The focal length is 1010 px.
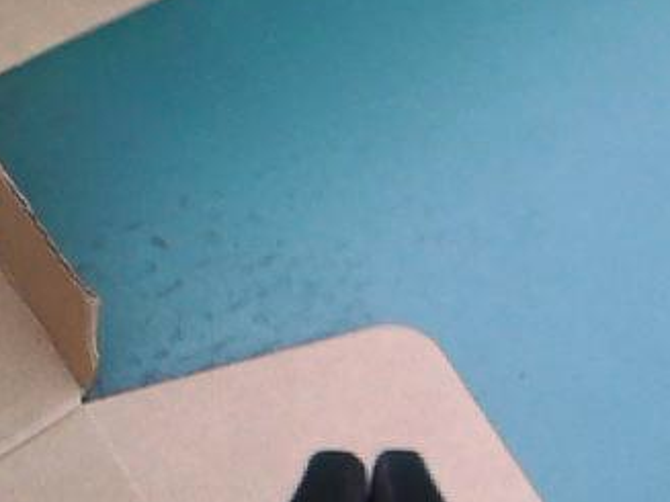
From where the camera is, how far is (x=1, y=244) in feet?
0.926

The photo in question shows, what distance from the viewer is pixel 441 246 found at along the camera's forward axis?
32.1 cm

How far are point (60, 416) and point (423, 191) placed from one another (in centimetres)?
13.0

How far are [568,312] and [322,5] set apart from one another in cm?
12.7

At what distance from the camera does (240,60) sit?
32.1 centimetres

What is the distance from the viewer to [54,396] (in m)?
0.292

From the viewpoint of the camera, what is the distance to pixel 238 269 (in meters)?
0.308

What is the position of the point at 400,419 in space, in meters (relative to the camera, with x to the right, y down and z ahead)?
(0.020, 0.051, 0.308)

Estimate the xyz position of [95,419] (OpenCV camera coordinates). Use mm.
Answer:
(-69, 48, 293)

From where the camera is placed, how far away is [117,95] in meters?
0.312

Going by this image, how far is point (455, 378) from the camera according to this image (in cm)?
31.3

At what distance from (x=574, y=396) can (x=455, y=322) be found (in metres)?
0.045

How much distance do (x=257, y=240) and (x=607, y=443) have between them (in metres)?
0.128

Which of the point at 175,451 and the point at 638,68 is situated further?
the point at 638,68

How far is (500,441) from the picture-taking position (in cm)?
31.2

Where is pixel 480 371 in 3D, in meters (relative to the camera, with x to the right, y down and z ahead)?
(0.046, 0.038, 0.316)

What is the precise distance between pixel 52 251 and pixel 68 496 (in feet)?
0.287

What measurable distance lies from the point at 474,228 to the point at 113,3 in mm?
133

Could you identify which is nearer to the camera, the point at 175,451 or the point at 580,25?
the point at 175,451

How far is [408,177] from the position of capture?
323 millimetres
